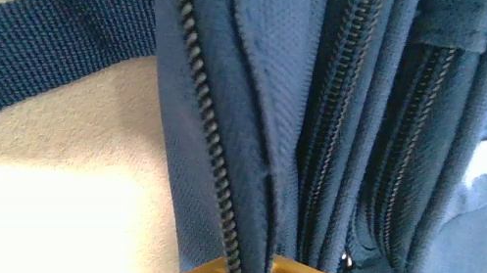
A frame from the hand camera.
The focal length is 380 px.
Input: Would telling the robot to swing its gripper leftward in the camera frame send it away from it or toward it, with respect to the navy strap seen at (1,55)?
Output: toward it
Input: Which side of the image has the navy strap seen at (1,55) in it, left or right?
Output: left
